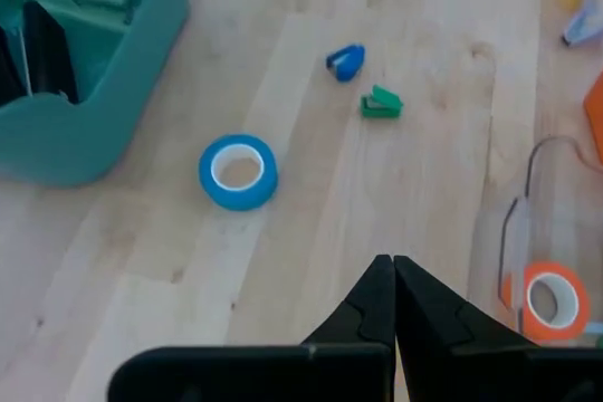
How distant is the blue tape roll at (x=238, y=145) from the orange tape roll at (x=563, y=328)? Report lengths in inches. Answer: Roughly 11.8 inches.
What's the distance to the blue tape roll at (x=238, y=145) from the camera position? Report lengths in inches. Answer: Roughly 11.9 inches.
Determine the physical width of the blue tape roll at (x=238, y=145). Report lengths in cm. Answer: Roughly 6.2 centimeters.
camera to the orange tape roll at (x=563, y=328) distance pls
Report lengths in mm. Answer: Roughly 278 millimeters.
